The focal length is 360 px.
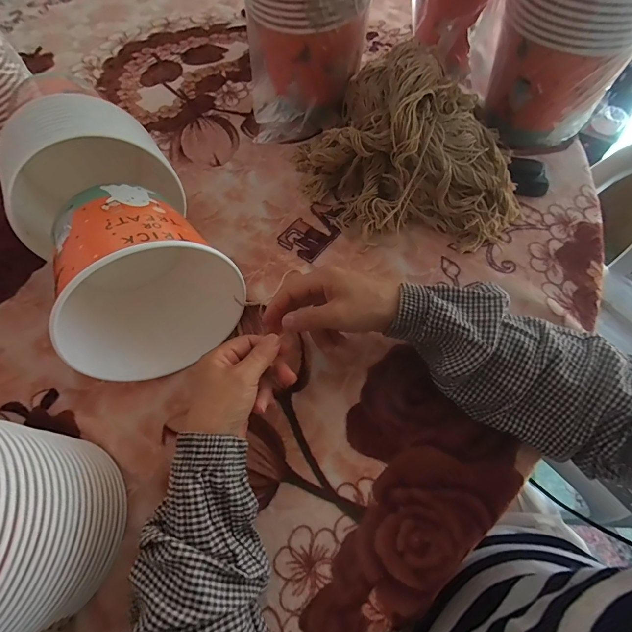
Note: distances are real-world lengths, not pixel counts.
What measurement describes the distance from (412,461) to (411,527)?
0.05 m

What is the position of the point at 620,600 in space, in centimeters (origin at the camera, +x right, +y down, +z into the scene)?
(19.6, 18.3, 23.3)

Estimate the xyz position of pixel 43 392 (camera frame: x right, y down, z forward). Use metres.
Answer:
(-0.293, 0.083, 0.389)

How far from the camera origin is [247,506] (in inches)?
10.86

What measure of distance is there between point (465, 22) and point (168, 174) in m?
0.45

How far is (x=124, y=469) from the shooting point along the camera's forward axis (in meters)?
0.35

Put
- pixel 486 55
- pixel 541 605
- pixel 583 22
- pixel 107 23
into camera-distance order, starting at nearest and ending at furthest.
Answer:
pixel 541 605 < pixel 583 22 < pixel 486 55 < pixel 107 23

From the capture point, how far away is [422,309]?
0.32m

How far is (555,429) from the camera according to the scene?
305mm

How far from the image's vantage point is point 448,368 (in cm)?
31.5

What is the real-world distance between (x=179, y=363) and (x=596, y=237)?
1.663 ft

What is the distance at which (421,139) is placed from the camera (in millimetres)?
417

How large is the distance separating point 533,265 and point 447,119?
19.9 cm

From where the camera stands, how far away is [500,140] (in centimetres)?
51.8

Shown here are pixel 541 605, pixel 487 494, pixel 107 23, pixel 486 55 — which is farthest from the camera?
pixel 107 23

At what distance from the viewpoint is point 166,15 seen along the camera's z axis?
0.74m

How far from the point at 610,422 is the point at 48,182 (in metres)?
0.63

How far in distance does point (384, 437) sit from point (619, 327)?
69.4 cm

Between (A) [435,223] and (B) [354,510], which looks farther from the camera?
(A) [435,223]

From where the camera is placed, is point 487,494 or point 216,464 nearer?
point 216,464

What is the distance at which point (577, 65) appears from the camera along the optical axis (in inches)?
15.74

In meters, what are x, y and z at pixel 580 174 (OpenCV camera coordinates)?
(0.354, -0.189, 0.482)

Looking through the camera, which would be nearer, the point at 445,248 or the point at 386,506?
the point at 386,506
